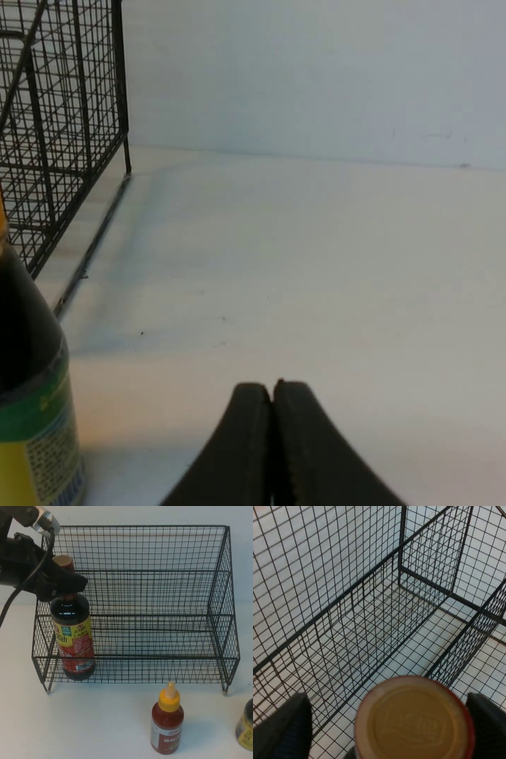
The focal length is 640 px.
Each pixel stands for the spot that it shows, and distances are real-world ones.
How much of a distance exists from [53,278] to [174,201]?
119 millimetres

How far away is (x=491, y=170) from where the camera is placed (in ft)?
1.78

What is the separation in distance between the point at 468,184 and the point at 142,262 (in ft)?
0.90

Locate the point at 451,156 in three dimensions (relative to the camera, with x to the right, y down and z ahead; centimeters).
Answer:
(16.7, -8.1, 54.0)

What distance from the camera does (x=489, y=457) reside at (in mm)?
305

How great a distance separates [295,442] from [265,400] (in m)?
0.01

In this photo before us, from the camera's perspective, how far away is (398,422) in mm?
321

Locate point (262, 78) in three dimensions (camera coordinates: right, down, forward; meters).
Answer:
(0.007, -0.141, 0.516)

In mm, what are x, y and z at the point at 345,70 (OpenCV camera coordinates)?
(73, -144, 507)

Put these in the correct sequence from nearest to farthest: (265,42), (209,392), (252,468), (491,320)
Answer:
(252,468) → (209,392) → (491,320) → (265,42)

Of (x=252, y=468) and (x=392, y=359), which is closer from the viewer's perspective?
(x=252, y=468)

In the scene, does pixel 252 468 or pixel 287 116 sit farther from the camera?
pixel 287 116

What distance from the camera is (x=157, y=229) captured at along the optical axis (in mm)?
457

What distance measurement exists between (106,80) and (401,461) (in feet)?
1.12

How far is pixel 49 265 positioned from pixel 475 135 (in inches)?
13.83

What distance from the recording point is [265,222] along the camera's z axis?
1.541 feet

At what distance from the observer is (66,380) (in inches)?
9.35

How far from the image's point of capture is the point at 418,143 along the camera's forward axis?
1.760 feet

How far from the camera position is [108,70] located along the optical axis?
18.82 inches

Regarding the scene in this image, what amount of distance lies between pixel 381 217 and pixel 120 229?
0.19 meters

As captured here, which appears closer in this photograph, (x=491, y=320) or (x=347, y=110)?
(x=491, y=320)

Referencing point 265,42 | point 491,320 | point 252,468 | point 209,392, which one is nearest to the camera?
point 252,468

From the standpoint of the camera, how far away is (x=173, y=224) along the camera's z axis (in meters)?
0.46
